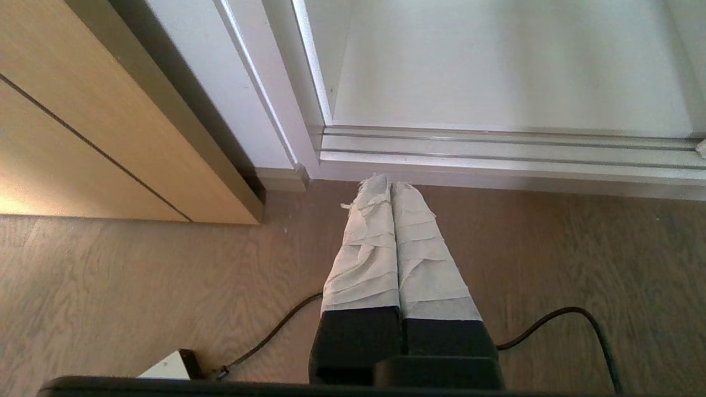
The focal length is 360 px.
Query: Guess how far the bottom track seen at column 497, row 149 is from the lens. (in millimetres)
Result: 766 millimetres
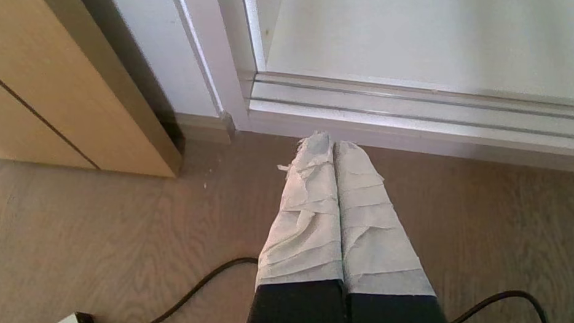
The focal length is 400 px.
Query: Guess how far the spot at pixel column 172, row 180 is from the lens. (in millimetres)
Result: 795 millimetres
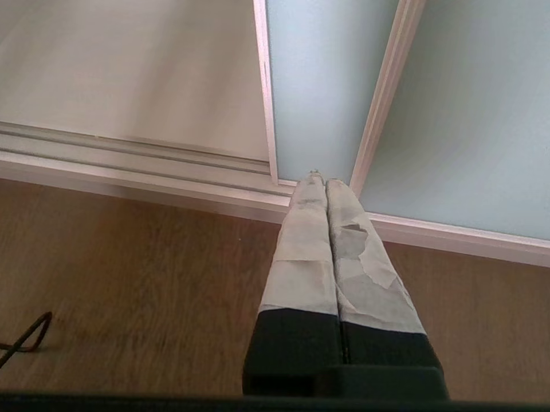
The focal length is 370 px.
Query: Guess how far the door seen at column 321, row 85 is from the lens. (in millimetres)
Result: 473 millimetres
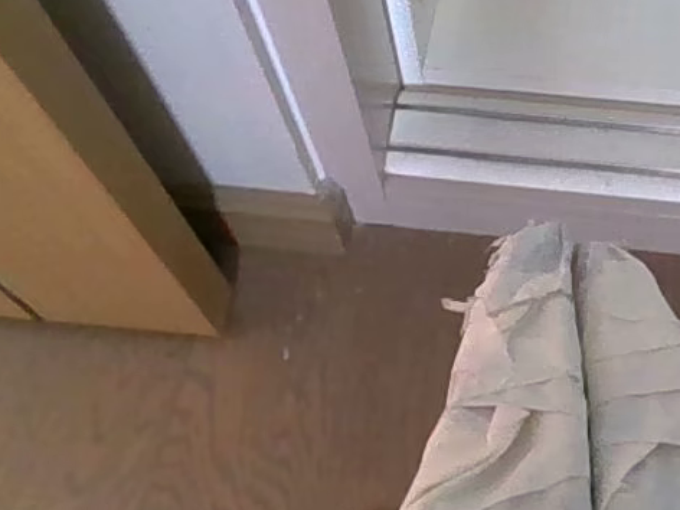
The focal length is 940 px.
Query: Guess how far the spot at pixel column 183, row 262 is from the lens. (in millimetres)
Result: 712 millimetres
